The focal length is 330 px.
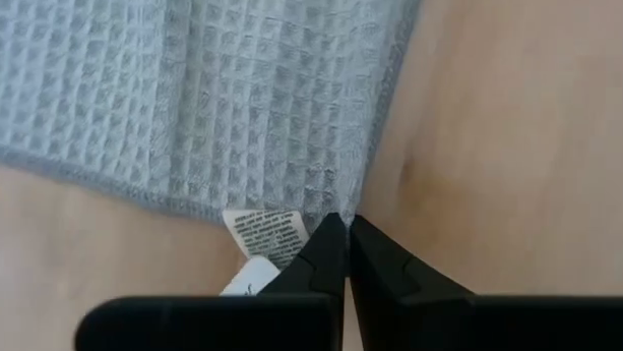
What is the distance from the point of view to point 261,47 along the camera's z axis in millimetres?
108

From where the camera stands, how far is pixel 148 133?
111 mm

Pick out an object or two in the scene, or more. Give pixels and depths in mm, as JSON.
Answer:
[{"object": "small white tag", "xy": [264, 234], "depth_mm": 108}]

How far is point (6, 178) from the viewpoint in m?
0.11

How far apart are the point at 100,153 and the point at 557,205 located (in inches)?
5.92

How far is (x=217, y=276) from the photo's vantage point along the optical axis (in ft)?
0.36

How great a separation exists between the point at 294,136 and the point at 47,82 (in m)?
0.09

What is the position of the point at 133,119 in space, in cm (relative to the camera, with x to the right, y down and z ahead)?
(-6.0, -1.9, 11.1)

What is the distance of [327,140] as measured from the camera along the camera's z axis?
110mm

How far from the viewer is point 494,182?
0.338ft

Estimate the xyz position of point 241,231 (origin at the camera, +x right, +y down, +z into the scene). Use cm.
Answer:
(-2.3, 1.8, 10.8)

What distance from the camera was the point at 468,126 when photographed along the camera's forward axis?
0.337 ft

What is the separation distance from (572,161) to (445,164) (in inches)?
1.50

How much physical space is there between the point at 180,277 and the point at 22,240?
0.187ft

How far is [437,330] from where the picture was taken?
0.04 m
